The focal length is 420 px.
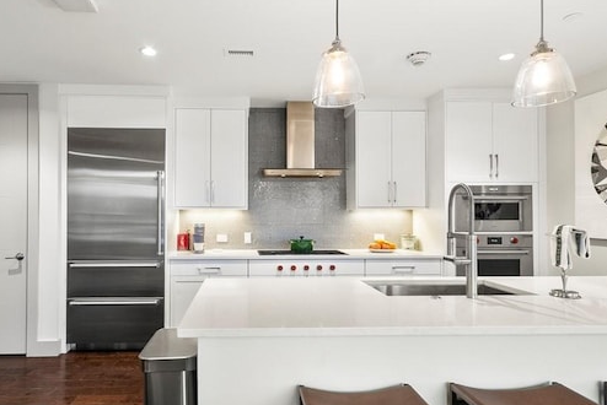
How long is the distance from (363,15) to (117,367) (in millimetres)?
3253

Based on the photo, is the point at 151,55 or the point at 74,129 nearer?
the point at 151,55

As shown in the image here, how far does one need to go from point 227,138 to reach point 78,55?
1.55 metres

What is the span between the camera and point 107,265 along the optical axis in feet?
12.2

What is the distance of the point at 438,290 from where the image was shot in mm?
2449

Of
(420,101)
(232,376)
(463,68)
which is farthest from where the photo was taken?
(420,101)

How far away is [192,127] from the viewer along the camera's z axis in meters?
4.18

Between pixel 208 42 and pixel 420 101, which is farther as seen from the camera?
pixel 420 101

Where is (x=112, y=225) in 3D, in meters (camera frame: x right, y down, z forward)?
(-1.76, 0.21, 3.72)

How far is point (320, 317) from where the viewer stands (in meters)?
1.58

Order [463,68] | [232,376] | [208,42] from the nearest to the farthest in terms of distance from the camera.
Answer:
[232,376] → [208,42] → [463,68]

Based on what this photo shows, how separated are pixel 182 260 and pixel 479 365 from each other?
287 cm

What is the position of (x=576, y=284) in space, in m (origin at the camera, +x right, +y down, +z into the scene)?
(1.46, 0.44, 2.37)

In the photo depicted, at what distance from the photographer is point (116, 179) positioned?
3749mm

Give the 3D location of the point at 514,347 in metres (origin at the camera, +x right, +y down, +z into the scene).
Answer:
(0.80, 0.56, 1.66)

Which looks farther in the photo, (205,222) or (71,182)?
(205,222)

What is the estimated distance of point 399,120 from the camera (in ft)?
14.6

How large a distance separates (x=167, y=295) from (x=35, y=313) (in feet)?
3.95

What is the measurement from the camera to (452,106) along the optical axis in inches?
164

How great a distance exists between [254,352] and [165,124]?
9.47 feet

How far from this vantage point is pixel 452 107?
4.16 meters

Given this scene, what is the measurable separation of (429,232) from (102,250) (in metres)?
3.21

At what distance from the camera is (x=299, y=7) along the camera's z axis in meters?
2.44
